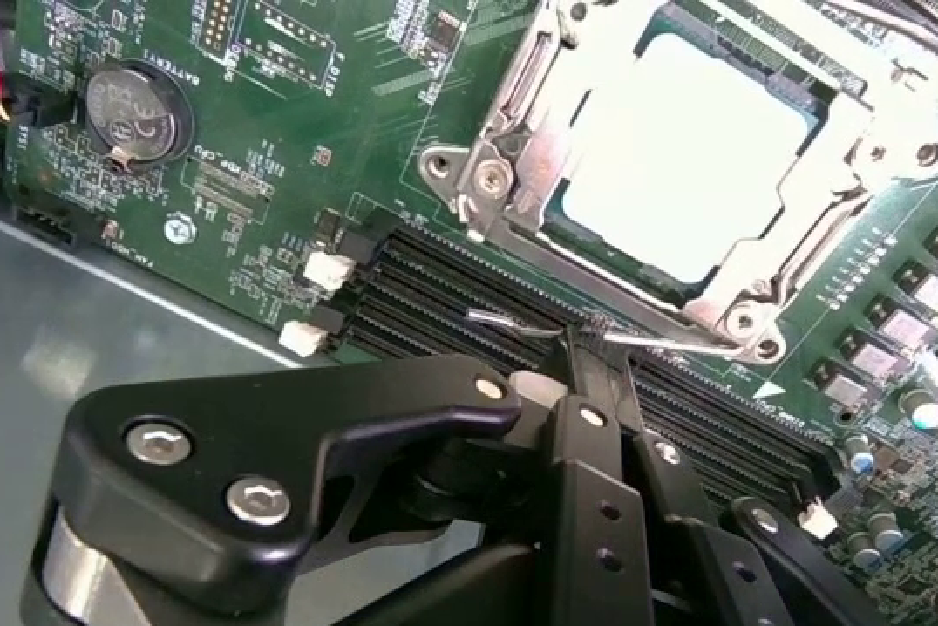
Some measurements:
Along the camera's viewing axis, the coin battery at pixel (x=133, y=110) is 15 cm out.
